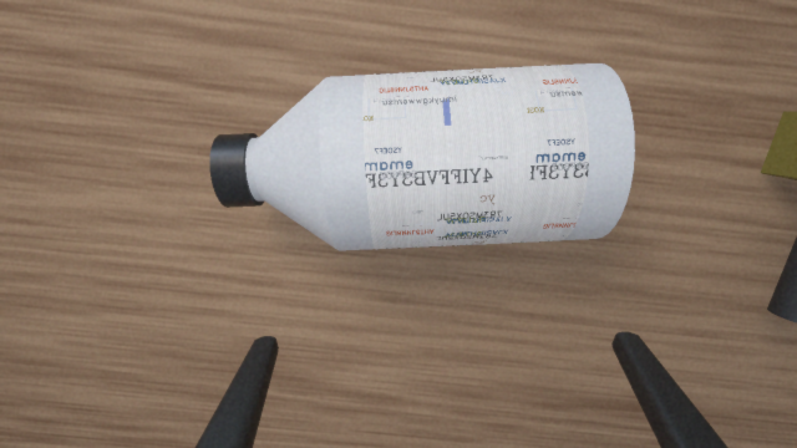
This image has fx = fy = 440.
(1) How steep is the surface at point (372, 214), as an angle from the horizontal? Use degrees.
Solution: 25
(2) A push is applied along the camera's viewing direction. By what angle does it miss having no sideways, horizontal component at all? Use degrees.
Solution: 13
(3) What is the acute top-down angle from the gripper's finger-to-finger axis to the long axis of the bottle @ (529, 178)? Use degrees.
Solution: 2
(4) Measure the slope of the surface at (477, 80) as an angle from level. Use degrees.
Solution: 59
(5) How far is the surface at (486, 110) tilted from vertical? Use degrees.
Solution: 58
